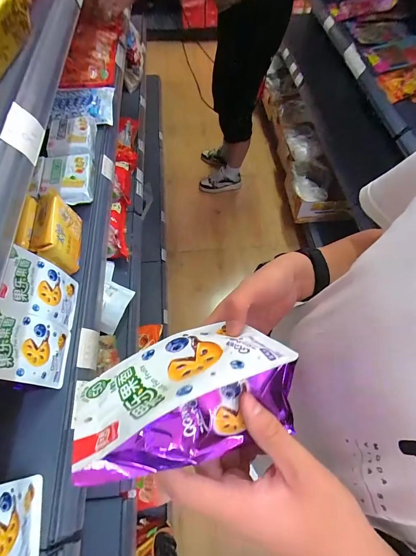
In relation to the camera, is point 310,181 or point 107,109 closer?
point 107,109

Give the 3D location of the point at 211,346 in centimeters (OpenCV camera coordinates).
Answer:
(0.3, 5.6, 22.8)

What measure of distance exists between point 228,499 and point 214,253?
171.9 cm

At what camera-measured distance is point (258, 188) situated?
2044 millimetres

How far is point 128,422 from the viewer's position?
176mm

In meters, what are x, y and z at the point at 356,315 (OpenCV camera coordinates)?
(0.119, 0.030, 0.225)

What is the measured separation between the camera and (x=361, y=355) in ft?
0.705

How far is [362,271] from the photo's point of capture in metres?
0.231

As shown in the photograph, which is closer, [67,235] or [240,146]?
[67,235]

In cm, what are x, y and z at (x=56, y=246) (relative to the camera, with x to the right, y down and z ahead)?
(-26.7, -5.5, 49.6)

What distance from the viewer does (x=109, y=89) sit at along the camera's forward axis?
862 mm

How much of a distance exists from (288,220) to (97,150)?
49.50 inches

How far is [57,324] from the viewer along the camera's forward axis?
0.470 m

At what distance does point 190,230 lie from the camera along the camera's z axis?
70.36 inches

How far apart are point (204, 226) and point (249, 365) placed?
5.570 feet

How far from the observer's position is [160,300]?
1.473 m

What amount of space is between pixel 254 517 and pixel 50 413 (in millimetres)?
406

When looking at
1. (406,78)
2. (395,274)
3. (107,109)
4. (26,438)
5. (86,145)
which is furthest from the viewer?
(406,78)

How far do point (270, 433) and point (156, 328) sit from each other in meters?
1.141

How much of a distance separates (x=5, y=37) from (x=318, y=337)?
545mm

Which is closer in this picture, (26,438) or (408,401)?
(408,401)

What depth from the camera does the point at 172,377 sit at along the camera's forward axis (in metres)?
0.209

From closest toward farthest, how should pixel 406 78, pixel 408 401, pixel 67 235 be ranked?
pixel 408 401 → pixel 67 235 → pixel 406 78
